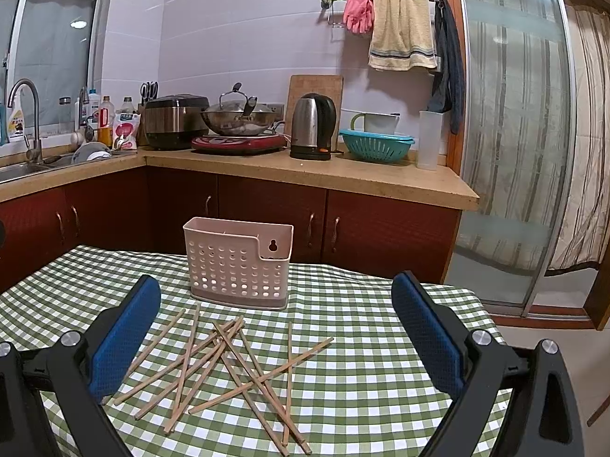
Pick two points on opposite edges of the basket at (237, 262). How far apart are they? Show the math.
Actual size ~ 15.6 cm
Opposite edges: (231, 305), (239, 221)
Apparent size = sqrt((239 - 231)**2 + (305 - 221)**2) = 84 px
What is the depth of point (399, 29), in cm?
95.5
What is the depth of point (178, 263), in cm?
63.0
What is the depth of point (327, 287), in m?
0.568
